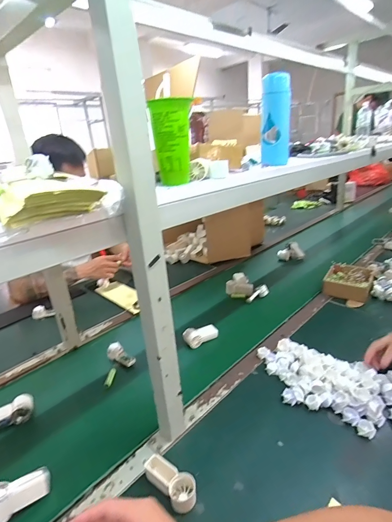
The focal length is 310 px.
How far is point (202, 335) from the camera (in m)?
0.863
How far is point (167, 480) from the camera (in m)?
0.478
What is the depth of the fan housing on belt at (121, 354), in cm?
82.5
